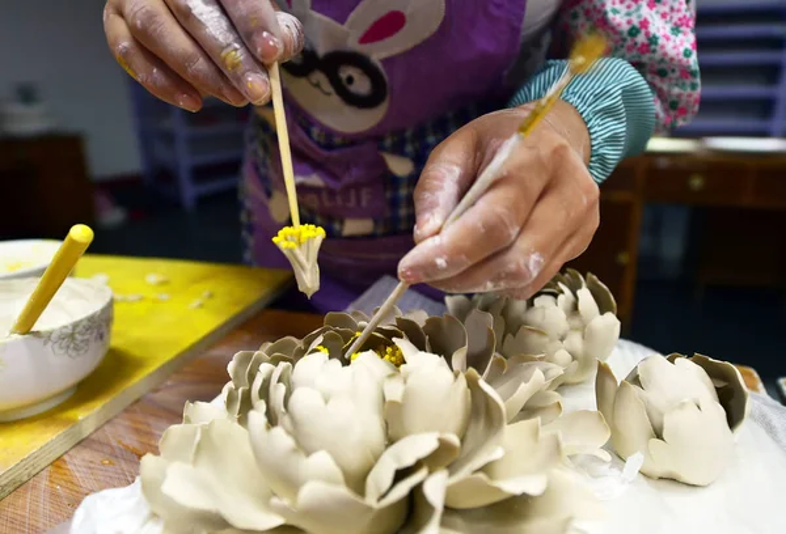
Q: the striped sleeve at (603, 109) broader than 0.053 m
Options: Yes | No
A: Yes
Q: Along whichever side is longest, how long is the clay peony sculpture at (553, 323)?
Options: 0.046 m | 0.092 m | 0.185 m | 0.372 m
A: 0.092 m
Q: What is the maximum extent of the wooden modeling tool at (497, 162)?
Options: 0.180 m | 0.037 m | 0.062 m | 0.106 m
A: 0.180 m
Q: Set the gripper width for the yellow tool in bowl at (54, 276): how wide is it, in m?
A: 0.010 m
